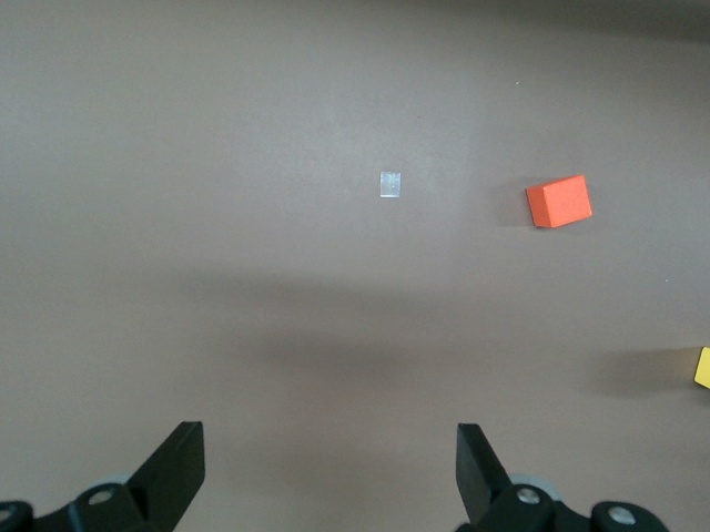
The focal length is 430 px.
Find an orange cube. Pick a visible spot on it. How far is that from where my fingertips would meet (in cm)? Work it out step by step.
Where the fingertips would meet: pixel (331, 433), depth ≈ 16.4 cm
Orange cube: pixel (560, 202), depth ≈ 48.5 cm
Ahead = object depth - fingertip depth = 48.5 - 16.4 = 32.1 cm
Right of the fingertips ≈ 24.0 cm
Down from the fingertips ≈ -14.0 cm
Distance = √(ahead² + right² + down²) = √(32.1² + 24.0² + (-14.0)²) = 42.5 cm
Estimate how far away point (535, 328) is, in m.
0.556
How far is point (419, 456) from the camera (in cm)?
57.7
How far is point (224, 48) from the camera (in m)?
0.498
